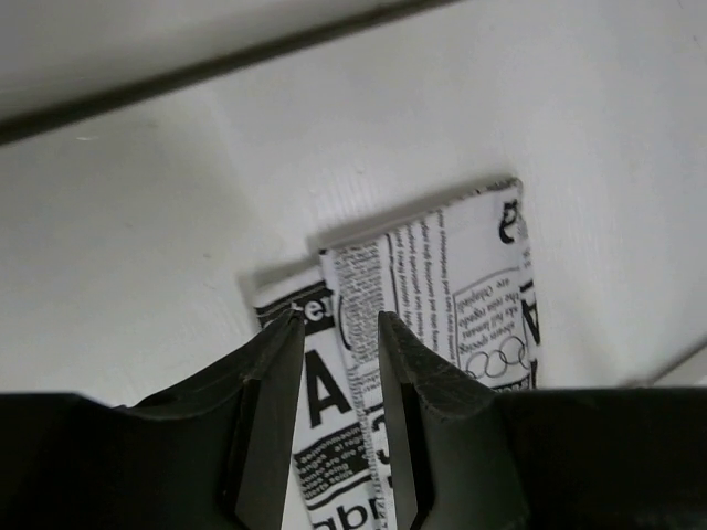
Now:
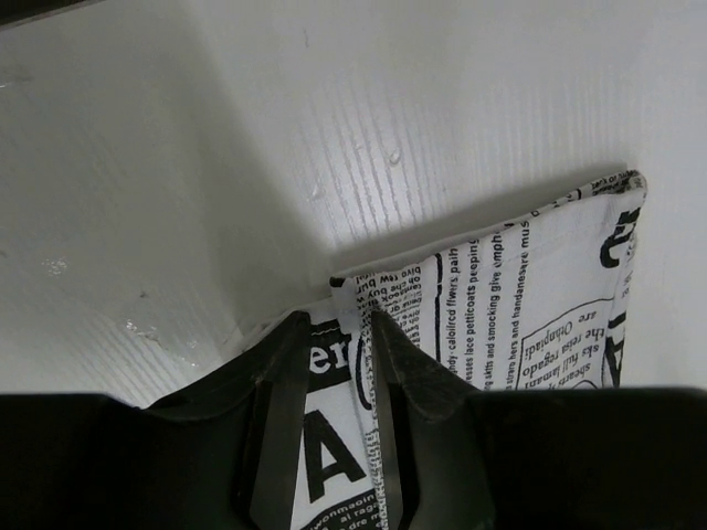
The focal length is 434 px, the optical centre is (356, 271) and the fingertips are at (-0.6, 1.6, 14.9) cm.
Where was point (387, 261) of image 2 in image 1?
[355, 237]
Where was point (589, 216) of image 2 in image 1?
[483, 206]
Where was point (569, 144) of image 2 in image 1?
[473, 161]
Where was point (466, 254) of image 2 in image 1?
[405, 233]
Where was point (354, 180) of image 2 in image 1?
[336, 184]
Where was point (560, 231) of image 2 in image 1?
[465, 216]
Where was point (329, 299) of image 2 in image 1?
[319, 265]
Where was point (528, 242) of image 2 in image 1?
[444, 224]
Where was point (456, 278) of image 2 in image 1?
[402, 251]
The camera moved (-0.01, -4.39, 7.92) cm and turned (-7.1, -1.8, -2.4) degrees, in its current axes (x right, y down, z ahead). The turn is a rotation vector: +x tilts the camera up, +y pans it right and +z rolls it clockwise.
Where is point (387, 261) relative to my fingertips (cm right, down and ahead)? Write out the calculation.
Same point in image 1: (355, 237)
Lens distortion: small
With the camera's turn undone = (355, 237) rotated by (7.1, 1.8, 2.4) degrees = (371, 182)
Disparity in y = 182 - 261 = -79 px
Pixels from centre = 182 - 271 = -89 px
Depth = (focal length * move down - pixels from centre * move ahead) / disparity = (434 * (-4.39) - (-89) * 7.92) / (-79) = (-1905.26 - (-704.88)) / (-79) = -1200.38 / (-79) = 15.2 cm
Right of the camera = (x - centre x) * depth / focal length = (387 - 356) * 15.2 / 434 = 1.1 cm
Down from the camera = (y - centre y) * depth / focal length = (261 - 271) * 15.2 / 434 = -0.4 cm
From the fingertips = (right, down, depth) - fingertips = (1.1, -0.4, 15.2) - (-0.6, 1.6, 14.9) = (1.7, -2.0, 0.3) cm
If I closed now, would that point be between the fingertips? no
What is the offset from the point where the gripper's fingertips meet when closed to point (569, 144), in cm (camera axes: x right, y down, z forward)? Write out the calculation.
Same point in image 1: (473, 161)
Lens distortion: small
With the camera's turn undone = (473, 161) rotated by (7.1, 1.8, 2.4) degrees = (499, 106)
Disparity in x = 499 - 569 = -70 px
Pixels from centre = 499 - 356 = 143 px
Depth = (focal length * move right - pixels from centre * move ahead) / disparity = (434 * (-0.01) - 143 * 7.92) / (-70) = (-4.34 - 1132.56) / (-70) = -1136.9 / (-70) = 16.2 cm
Right of the camera = (x - centre x) * depth / focal length = (569 - 356) * 16.2 / 434 = 8.0 cm
Down from the camera = (y - centre y) * depth / focal length = (144 - 271) * 16.2 / 434 = -4.7 cm
From the fingertips = (right, down, depth) - fingertips = (8.0, -4.7, 16.2) - (-0.6, 1.6, 14.9) = (8.6, -6.3, 1.3) cm
If I closed now, would that point be between the fingertips? no
